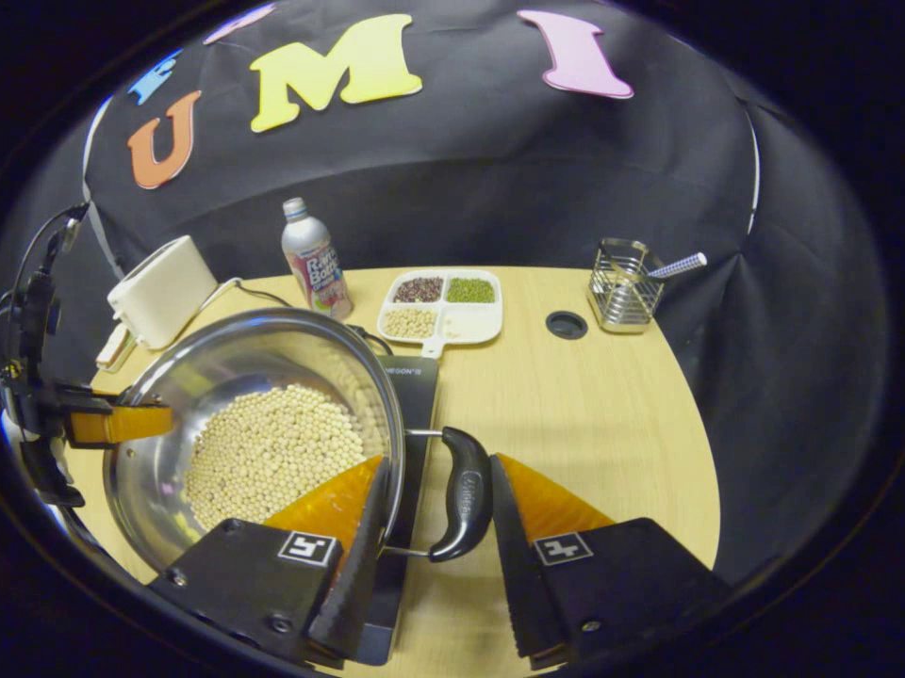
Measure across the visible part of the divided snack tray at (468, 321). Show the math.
True size: about 16.0 cm
Opposite edges: (379, 313), (501, 313)
Size in pixels = 501 - 379 = 122 px
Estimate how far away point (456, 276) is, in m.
0.441
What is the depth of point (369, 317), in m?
0.413
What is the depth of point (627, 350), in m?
0.307
